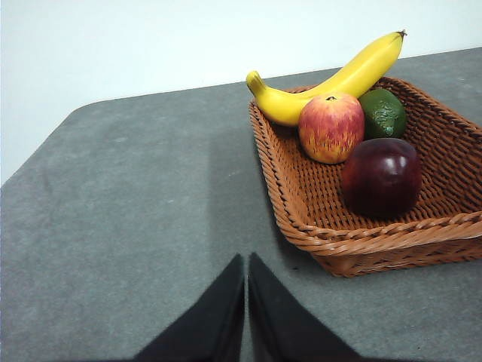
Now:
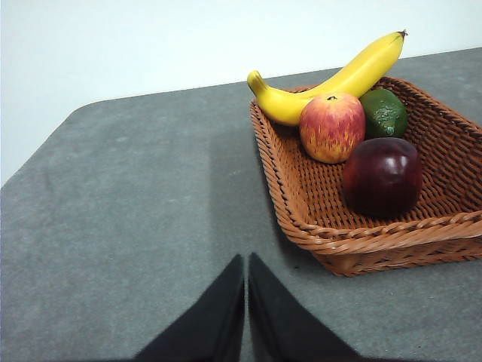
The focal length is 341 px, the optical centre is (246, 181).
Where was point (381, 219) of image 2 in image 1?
[380, 220]
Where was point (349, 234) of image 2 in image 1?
[347, 235]
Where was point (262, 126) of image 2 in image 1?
[261, 126]
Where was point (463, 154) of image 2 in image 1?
[462, 154]
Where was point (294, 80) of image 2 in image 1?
[294, 80]
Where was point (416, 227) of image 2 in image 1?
[416, 228]
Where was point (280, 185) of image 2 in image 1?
[279, 185]
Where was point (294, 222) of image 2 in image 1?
[292, 223]
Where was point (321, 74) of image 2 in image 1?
[321, 74]
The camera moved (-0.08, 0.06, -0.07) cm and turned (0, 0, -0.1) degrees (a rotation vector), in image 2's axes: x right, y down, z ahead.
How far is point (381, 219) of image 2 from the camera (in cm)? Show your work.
Same point in image 1: (380, 220)
Lens distortion: small
Without the rotation = (380, 220) rotated by (0, 0, 0.1) degrees = (380, 220)
Shift in x = 380 - 381 = -1 px, too small to triangulate
Depth ≈ 29.1 cm
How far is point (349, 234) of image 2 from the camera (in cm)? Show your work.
Same point in image 1: (347, 235)
Lens distortion: small
Without the rotation = (347, 235) rotated by (0, 0, 0.1) degrees = (347, 235)
Shift in x = 347 - 349 = -2 px, too small to triangulate
Depth ≈ 20.8 cm
